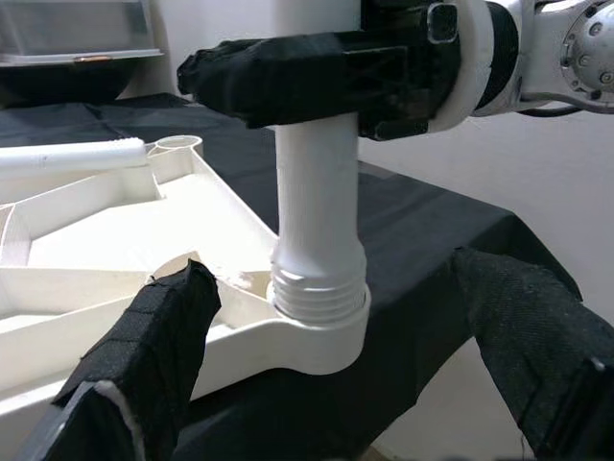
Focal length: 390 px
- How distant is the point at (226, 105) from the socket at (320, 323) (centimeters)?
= 11.9
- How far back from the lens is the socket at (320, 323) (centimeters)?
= 20.3
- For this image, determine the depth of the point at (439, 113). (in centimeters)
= 17.6
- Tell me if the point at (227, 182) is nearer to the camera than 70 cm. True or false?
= True
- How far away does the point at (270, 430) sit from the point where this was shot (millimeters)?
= 209
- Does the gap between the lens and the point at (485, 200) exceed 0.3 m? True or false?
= True
